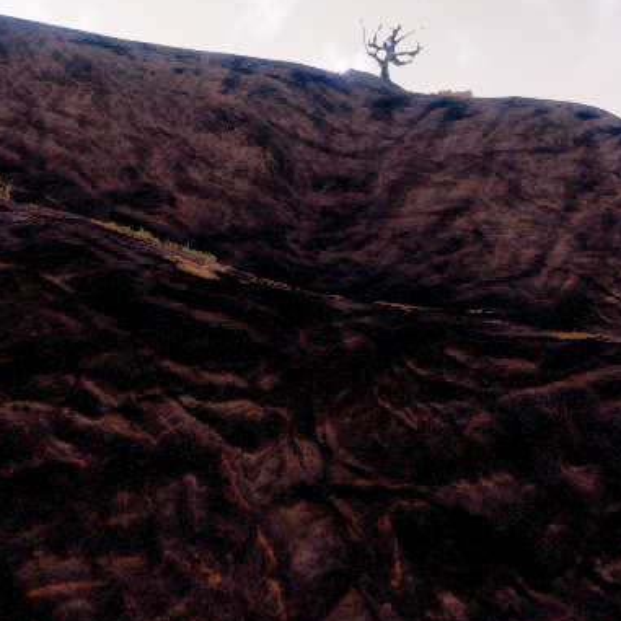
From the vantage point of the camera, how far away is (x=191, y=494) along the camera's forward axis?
2732 millimetres

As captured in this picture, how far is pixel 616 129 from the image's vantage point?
29.7ft

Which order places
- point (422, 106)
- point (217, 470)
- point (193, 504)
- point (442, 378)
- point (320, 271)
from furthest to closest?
point (422, 106) → point (320, 271) → point (442, 378) → point (217, 470) → point (193, 504)

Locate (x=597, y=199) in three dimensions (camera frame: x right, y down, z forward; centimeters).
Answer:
(402, -162, 781)

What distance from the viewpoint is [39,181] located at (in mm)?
6790

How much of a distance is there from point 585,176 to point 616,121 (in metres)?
1.93

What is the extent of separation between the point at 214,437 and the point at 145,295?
142cm

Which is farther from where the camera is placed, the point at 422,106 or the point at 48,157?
the point at 422,106

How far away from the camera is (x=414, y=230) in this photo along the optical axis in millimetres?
8178

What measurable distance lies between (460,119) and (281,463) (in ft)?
30.1

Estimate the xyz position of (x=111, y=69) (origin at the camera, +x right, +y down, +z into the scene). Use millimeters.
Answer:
(-3760, -4575, 9057)

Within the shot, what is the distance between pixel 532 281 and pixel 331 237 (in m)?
3.06

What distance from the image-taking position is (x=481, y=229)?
25.5 ft

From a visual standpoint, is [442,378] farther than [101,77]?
No

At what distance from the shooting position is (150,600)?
2.26 metres

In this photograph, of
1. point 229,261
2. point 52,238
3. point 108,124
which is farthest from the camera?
point 108,124

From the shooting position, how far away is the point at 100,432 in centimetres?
285

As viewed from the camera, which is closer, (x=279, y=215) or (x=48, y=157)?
(x=48, y=157)

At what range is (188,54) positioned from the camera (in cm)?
1051

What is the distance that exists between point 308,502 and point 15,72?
8.77 m

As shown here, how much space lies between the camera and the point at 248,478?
2.91 m

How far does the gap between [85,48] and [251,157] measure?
402 cm

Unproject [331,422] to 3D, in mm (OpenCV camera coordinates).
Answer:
(113, 679, 3386)
